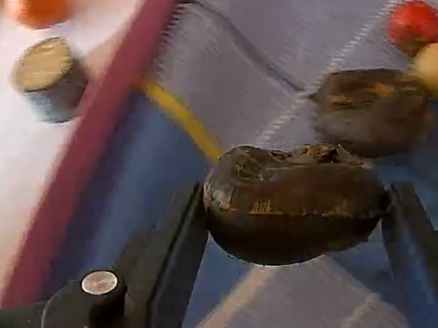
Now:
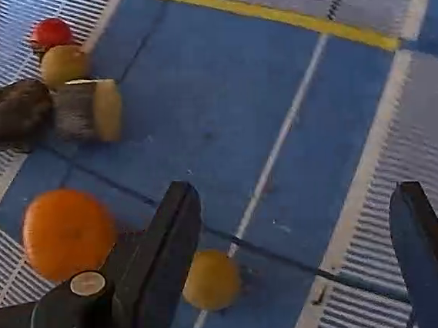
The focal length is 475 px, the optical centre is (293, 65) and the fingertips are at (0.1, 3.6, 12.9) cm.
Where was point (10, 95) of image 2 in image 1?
[381, 90]
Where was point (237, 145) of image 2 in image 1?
out of view
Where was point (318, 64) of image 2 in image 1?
out of view
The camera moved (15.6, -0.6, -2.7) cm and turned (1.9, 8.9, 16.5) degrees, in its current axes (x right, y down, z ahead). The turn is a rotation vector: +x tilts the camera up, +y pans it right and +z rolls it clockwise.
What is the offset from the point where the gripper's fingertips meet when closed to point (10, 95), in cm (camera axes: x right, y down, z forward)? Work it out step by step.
Match in image 1: (381, 90)
Lens distortion: too large to triangulate
Estimated depth: about 21.4 cm
Right of the camera: about -14.7 cm
Down from the camera: about 1.5 cm
Offset = (right, down, depth) - fingertips = (-14.7, 1.5, 21.4) - (0.1, 3.6, 12.9) = (-14.8, -2.1, 8.5) cm
Would the fingertips close on that exact spot? no
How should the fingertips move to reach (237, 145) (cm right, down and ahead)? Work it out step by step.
Match in image 1: out of view, so can't triangulate
Estimated depth: about 20.5 cm
Right of the camera = (x - centre x) * depth / focal length = (237 - 293) * 20.5 / 475 = -2.4 cm
Down from the camera = (y - centre y) * depth / focal length = (145 - 65) * 20.5 / 475 = 3.5 cm
Offset = (right, down, depth) - fingertips = (-2.4, 3.5, 20.5) - (0.1, 3.6, 12.9) = (-2.5, -0.1, 7.6) cm
Would the fingertips close on that exact spot? no
